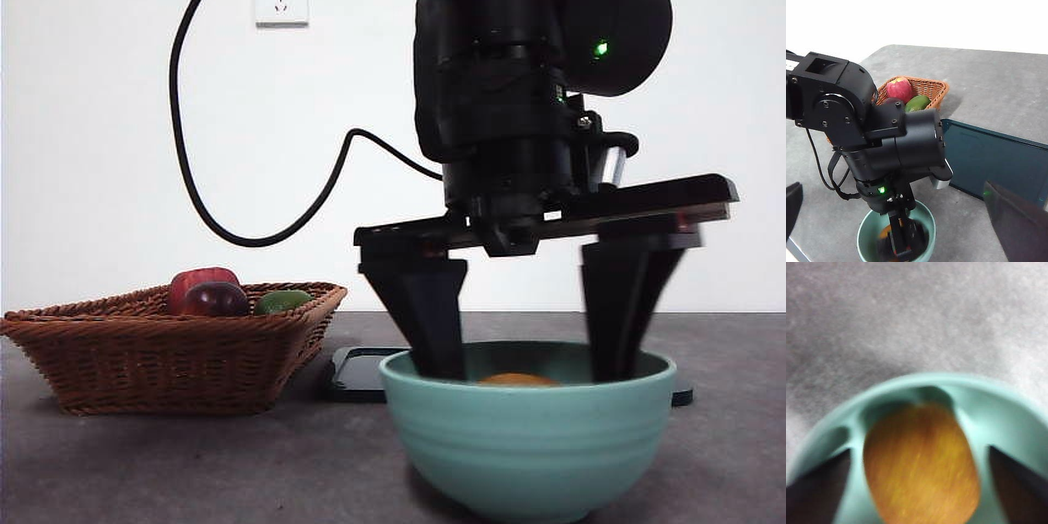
Calculate the tool-frame translation, excluding approach, that aligns the gripper with the bowl at column 864, row 240. I need it in cm. Just the number. Positive means right and up.
=> -4.5, -22.6
Tell the distance of the fingers tips to the dark flat plate at column 998, row 164. I need it in cm. Just the number.
=> 40.3
